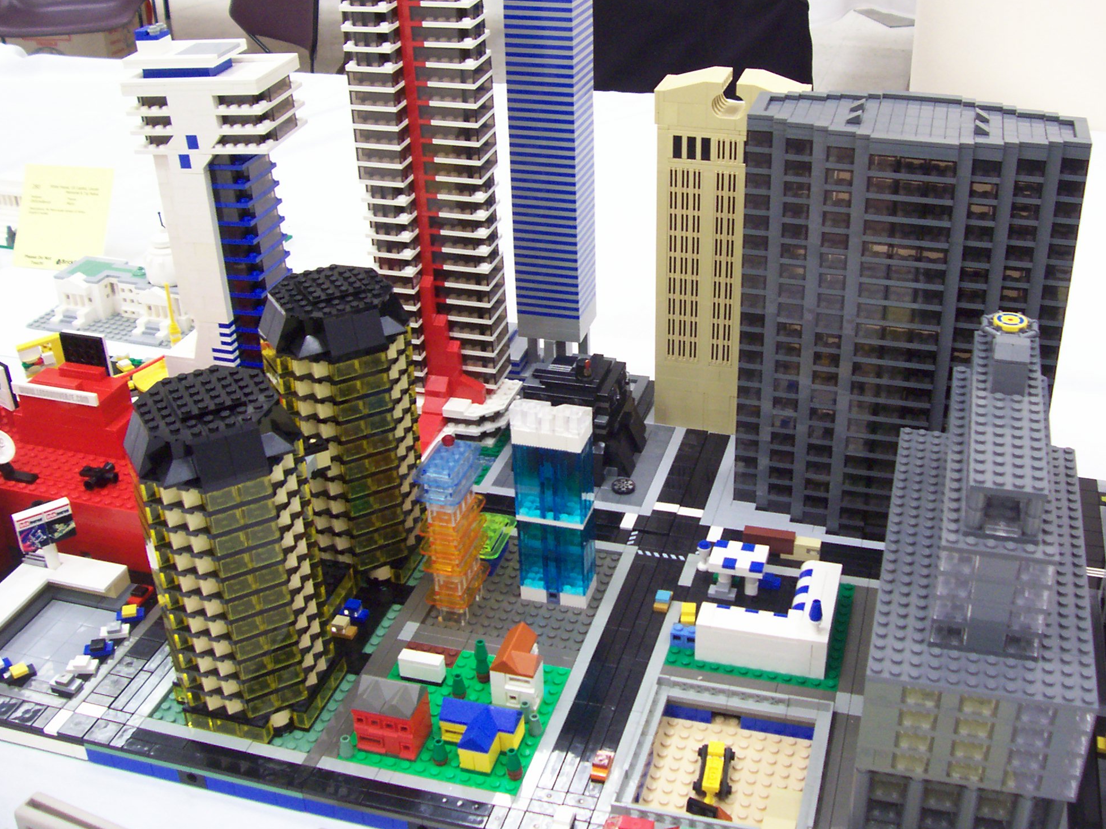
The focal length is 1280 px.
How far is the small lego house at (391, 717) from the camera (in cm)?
64.8
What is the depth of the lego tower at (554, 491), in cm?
74.4
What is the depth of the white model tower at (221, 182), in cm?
86.3
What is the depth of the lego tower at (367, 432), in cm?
76.5
